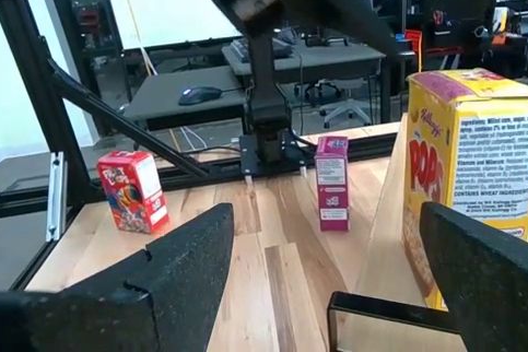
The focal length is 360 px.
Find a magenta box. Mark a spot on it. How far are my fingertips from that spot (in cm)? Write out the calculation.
Where the fingertips would meet: pixel (332, 215), depth ≈ 10.9 cm
Magenta box: pixel (332, 144), depth ≈ 50.1 cm
Ahead = object depth - fingertip depth = 50.1 - 10.9 = 39.2 cm
Right of the fingertips ≈ 3.8 cm
Down from the fingertips ≈ -3.3 cm
Total distance = √(ahead² + right² + down²) = √(39.2² + 3.8² + (-3.3)²) = 39.5 cm
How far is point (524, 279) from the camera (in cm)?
6.4
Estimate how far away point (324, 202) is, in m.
0.503
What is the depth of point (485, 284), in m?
0.075
